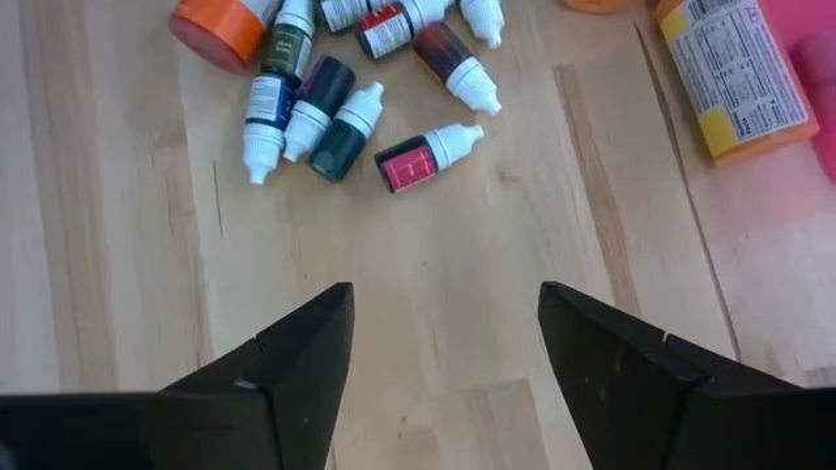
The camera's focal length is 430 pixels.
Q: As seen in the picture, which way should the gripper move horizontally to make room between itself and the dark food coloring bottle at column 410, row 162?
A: Right
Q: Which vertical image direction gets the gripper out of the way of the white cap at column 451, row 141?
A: Down
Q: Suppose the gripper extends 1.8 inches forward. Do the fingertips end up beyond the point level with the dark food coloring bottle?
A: Nope
